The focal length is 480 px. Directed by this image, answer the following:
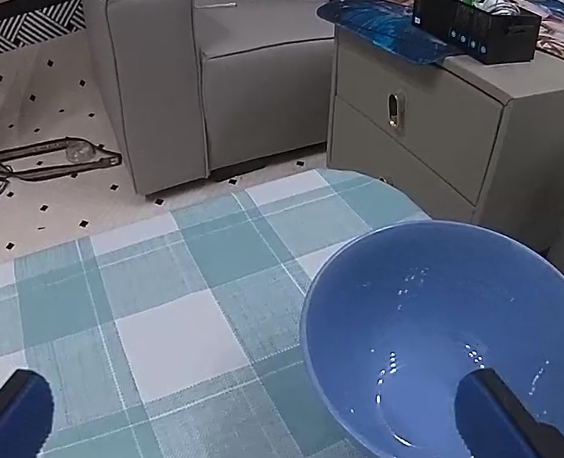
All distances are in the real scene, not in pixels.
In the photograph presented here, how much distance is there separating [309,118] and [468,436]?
110.0cm

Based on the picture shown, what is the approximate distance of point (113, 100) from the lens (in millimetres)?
1015

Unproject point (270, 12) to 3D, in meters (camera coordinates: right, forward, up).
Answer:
(-0.024, 1.167, 0.567)

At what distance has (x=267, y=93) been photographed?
1050mm

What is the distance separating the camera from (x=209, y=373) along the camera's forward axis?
0.30 metres

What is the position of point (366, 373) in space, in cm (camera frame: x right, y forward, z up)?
(4.8, 25.9, -8.1)

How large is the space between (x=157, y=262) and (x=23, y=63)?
142.0 centimetres

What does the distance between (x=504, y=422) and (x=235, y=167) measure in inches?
45.22

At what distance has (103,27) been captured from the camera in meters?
0.85

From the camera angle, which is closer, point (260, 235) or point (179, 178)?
point (260, 235)

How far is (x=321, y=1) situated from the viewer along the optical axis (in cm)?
125.0

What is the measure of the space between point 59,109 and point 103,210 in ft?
2.15

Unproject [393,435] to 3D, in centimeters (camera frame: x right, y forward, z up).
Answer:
(6.3, 24.3, -11.3)

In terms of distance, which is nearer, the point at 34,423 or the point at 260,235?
the point at 34,423

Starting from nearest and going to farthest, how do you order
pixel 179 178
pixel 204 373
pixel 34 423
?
pixel 34 423 < pixel 204 373 < pixel 179 178

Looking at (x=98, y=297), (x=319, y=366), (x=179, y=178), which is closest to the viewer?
(x=319, y=366)

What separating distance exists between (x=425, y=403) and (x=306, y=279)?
137mm

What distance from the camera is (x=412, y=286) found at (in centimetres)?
28.1

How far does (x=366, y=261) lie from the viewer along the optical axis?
0.27 meters

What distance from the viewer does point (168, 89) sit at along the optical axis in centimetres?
95.0

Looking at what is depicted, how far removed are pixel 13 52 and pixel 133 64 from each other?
0.82m

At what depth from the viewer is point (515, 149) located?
0.58m

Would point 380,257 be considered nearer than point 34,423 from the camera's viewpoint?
No
